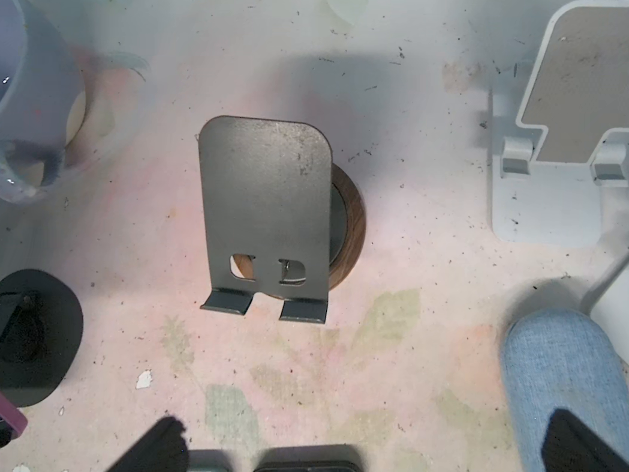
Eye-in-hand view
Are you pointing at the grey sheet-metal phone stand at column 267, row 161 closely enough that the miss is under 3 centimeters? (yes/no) No.
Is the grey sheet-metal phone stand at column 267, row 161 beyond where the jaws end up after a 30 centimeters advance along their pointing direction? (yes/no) No.
